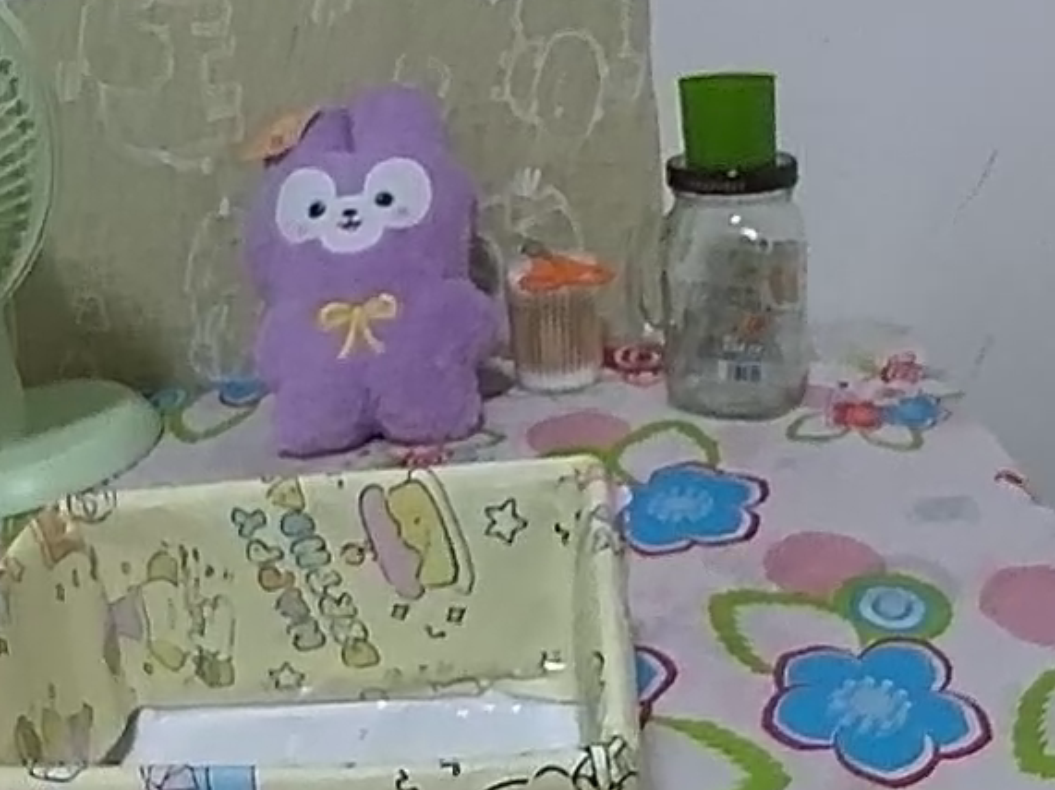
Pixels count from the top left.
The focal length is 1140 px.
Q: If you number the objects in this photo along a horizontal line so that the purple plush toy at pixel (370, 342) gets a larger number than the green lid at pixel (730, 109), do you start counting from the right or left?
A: right
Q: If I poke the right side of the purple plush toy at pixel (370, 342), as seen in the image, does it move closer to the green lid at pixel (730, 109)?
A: no
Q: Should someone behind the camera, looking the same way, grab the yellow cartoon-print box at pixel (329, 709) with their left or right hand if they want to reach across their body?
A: right
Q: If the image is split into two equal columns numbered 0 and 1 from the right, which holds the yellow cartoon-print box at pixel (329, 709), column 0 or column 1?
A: column 1
